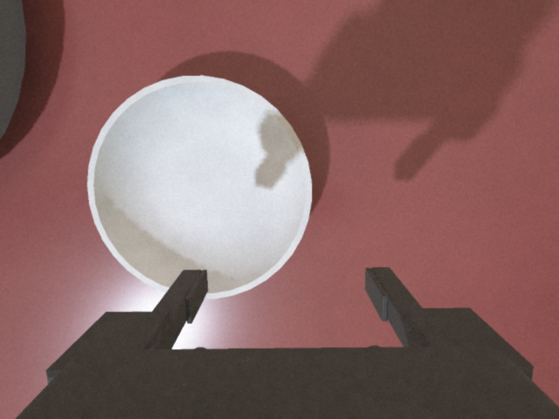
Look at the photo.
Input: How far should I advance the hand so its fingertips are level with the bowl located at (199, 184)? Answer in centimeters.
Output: 6.3
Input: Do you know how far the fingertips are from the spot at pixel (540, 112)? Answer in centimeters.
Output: 16.6
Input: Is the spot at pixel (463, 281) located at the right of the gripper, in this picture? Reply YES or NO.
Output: YES
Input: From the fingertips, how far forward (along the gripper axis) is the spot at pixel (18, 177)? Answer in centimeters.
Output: 6.7
